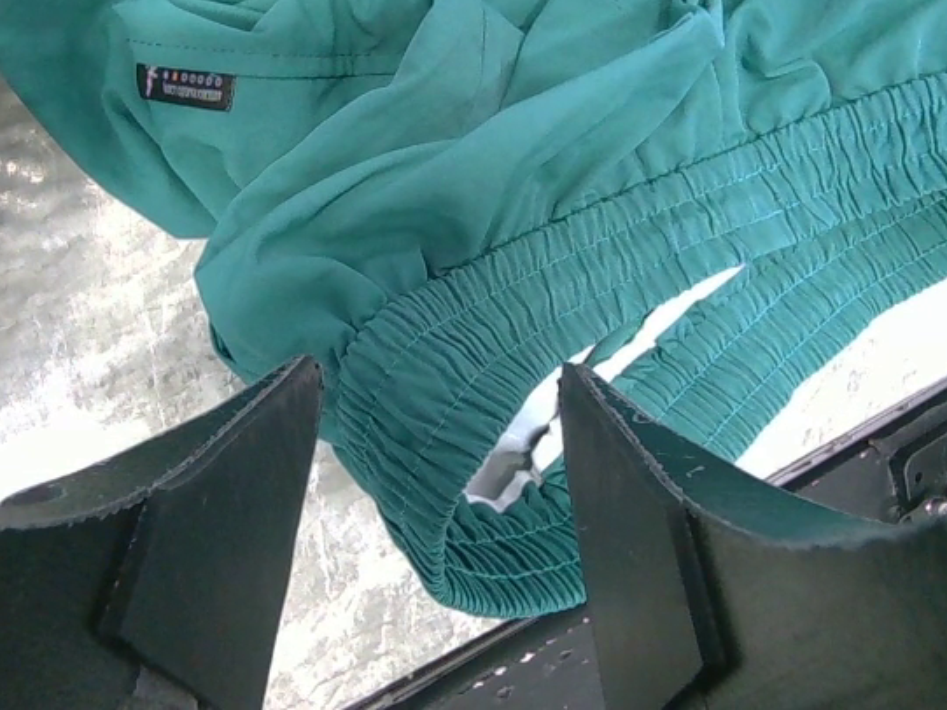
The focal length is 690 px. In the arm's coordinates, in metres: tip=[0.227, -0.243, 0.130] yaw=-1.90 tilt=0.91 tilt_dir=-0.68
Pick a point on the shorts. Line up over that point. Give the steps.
Shorts: pixel (522, 133)
Spot straight below the gripper: (391, 355)
Gap right in the picture: about 0.039 m
Gap up in the picture: about 0.062 m
Picture right, in the arm's axes = (cos(yaw), sin(yaw)) = (cos(-1.90), sin(-1.90)) = (-0.323, -0.946)
Picture up, in the arm's axes = (-sin(yaw), cos(yaw)) = (0.946, -0.323)
Move = gap right * picture right + gap up * picture up = 0.039 * (-0.323, -0.946) + 0.062 * (0.946, -0.323) = (0.046, -0.057) m
New position = tip + move = (0.227, -0.243) + (0.046, -0.057) = (0.273, -0.300) m
Distance to move = sqrt(0.046^2 + (-0.057)^2) = 0.073 m
Lined up before the move (within 0.02 m)? 0.073 >= 0.02, so no
